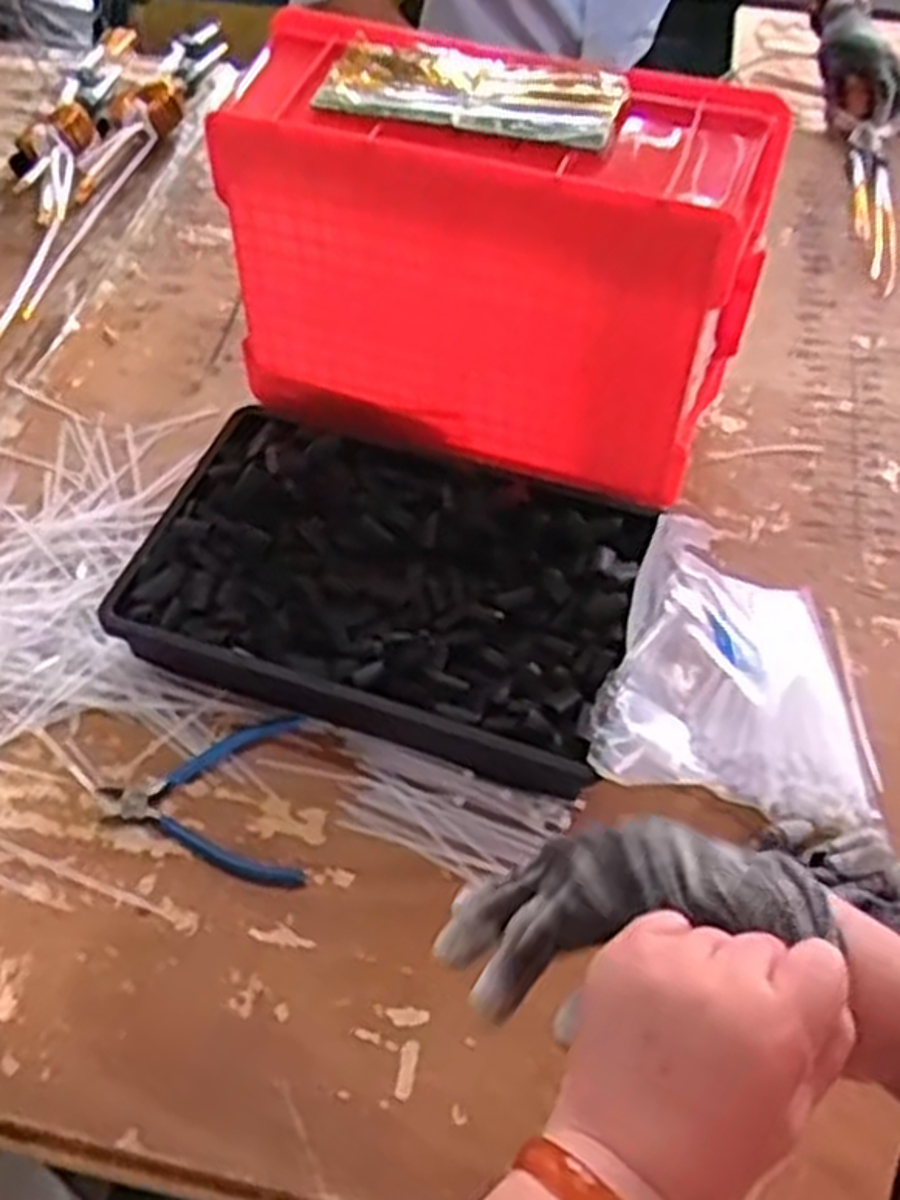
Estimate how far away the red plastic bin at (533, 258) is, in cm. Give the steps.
Opposite edges: (208, 152), (764, 269)
True size across the line of sight ≈ 45.7 cm
Size in the image = sqrt((764 - 208)^2 + (269 - 152)^2) = 568 px
Focal length ≈ 1150 px
Depth = focal length * true size / size in the image = 1150 * 45.7 / 568 = 92.5 cm
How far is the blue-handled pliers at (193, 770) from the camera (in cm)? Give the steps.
Opposite edges: (98, 789), (306, 882)
True size across the line of sight ≈ 15.5 cm
Size in the image = sqrt((306 - 98)^2 + (882 - 789)^2) = 228 px
Depth = focal length * true size / size in the image = 1150 * 15.5 / 228 = 78.2 cm
